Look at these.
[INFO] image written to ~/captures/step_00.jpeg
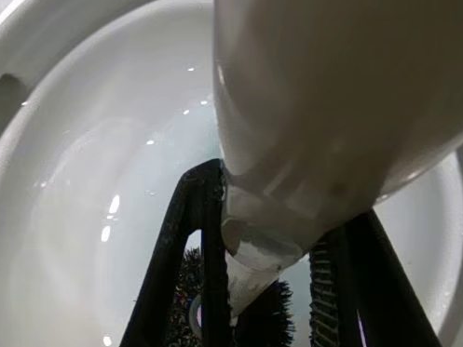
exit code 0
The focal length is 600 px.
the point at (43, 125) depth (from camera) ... 38.4 cm
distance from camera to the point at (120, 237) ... 43.9 cm
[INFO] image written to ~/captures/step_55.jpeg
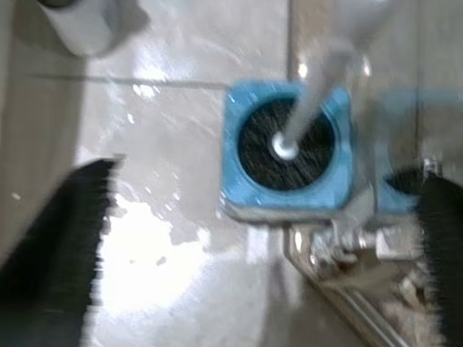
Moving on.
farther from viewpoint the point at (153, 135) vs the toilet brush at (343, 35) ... the point at (153, 135)
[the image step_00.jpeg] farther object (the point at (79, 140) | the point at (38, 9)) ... the point at (79, 140)
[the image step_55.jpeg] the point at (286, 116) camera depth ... 48.7 cm
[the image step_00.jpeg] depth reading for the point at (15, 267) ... 38.9 cm
